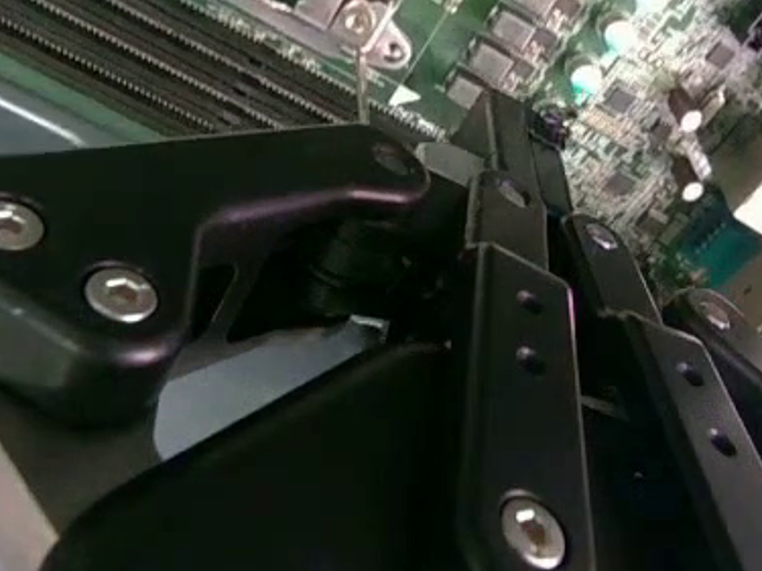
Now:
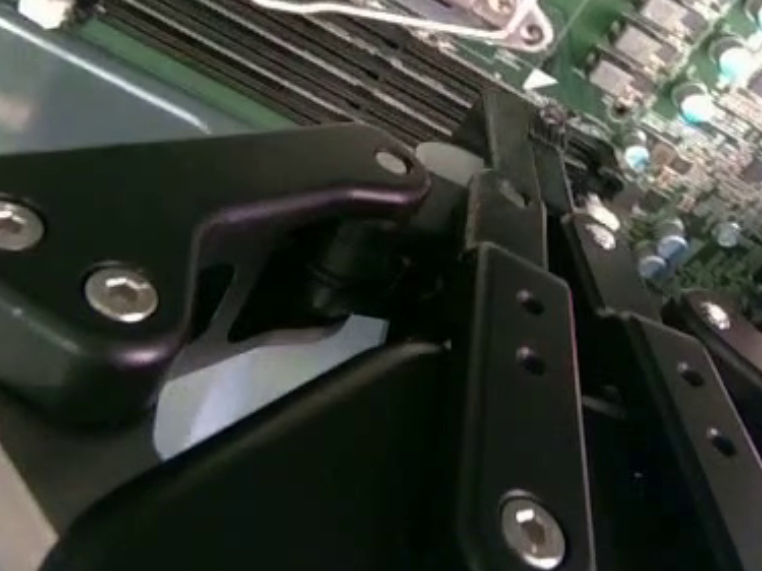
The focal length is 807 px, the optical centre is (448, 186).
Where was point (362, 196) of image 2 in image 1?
on the gripper
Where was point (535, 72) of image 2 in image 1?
[399, 88]
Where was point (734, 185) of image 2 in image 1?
[600, 198]
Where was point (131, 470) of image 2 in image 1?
on the gripper
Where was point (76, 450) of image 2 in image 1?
on the gripper
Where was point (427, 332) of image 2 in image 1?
on the gripper
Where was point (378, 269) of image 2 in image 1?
on the gripper
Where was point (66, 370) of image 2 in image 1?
on the gripper
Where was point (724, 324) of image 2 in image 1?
on the gripper
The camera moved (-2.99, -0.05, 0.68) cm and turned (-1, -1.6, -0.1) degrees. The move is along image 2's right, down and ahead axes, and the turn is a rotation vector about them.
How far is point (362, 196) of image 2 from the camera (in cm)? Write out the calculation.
In image 1: it moves with the camera, so can't triangulate
Depth ≈ 10.1 cm
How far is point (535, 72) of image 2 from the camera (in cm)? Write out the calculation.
In image 1: (399, 88)
Lens distortion: small
Corrected for the turn = (399, 88) rotated by (1, 1.6, 0.1) degrees = (422, 74)
Parallax in x = 422 − 535 = -113 px
Pixels from centre = 422 − 448 = -26 px
Depth = (focal length × move right − pixels from centre × move ahead) / parallax = (807 × (-2.99) − (-26) × 0.68) / (-113) = (-2412.93 − (-17.68)) / (-113) = -2395.25 / (-113) = 21.2 cm
